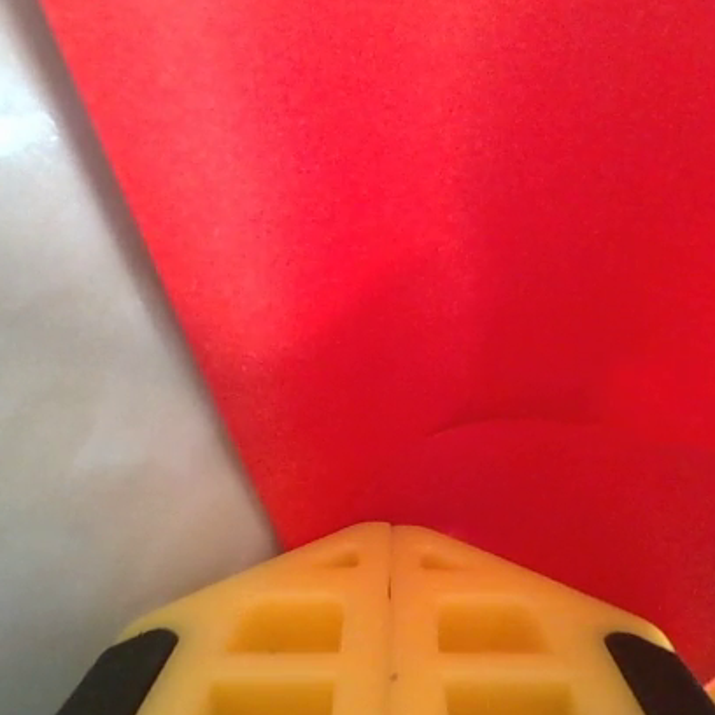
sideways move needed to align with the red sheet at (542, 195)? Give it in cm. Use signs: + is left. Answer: -1.5
